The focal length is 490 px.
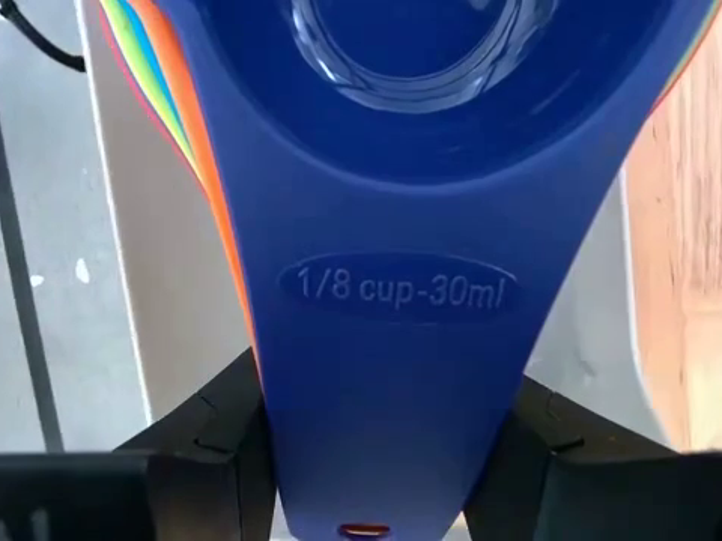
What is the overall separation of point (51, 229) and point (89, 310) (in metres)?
0.23

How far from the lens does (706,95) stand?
170 mm

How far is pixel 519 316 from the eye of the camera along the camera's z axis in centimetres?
6.2

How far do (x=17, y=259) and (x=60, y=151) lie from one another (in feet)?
1.11

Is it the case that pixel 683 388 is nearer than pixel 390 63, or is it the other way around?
pixel 390 63

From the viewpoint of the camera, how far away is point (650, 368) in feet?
0.60

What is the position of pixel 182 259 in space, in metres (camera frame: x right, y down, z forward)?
(-0.056, -0.004, 0.148)

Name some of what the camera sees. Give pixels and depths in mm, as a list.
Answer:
- dark blue cup [414,226]: 56 mm

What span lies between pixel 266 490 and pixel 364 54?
0.06m

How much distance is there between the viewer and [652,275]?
18.0cm

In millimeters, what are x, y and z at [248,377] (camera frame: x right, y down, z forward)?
(-19, 18, 79)

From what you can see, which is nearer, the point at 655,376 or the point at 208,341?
the point at 208,341

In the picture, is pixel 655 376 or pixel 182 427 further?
pixel 655 376

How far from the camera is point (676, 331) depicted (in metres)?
0.18

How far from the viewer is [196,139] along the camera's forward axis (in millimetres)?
56

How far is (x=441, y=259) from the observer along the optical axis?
58 mm

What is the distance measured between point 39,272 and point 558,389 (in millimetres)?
1391

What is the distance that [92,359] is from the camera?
1212 millimetres
